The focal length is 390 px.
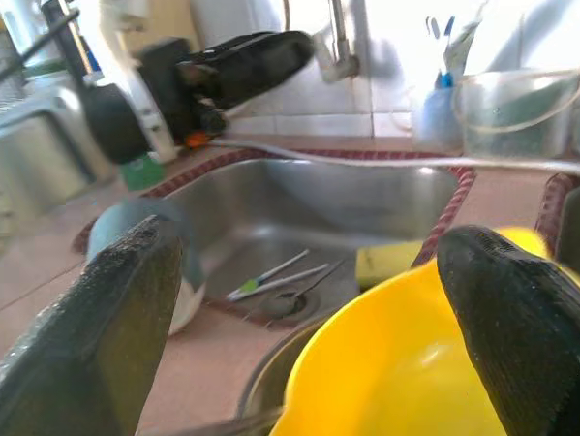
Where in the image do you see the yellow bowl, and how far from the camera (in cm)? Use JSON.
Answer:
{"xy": [410, 395], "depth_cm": 16.8}

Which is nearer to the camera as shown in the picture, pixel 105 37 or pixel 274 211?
pixel 105 37

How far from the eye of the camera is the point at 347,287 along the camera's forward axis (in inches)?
21.43

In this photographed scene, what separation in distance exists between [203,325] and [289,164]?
14.90 inches

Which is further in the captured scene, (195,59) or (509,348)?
(195,59)

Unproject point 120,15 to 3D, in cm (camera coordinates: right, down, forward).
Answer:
(-8.6, -10.3, 19.5)

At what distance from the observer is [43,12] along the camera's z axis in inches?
26.81

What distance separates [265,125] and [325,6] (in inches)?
9.13

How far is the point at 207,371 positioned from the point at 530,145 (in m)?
0.371

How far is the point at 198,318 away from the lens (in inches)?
11.24

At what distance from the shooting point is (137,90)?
19.3 centimetres

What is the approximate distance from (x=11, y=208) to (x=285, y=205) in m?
0.490

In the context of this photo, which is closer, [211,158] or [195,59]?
[195,59]

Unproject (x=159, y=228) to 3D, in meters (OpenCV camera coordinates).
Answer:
(-0.030, 0.002, 0.090)

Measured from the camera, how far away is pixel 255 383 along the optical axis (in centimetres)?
19.6

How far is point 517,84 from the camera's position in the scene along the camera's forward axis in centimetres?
37.5

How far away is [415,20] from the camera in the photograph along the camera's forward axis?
0.503 meters

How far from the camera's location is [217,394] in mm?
226
